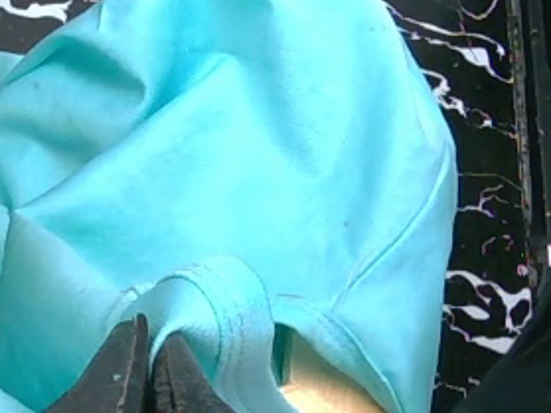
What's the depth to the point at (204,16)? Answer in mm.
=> Around 345 millimetres.
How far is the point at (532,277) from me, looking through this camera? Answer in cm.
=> Around 44 centimetres.
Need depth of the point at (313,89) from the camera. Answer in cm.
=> Around 34 centimetres.
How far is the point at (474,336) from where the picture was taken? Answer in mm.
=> Around 408 millimetres.
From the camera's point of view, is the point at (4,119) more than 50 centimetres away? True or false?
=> False.
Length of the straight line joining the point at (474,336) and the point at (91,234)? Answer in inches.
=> Around 9 inches.
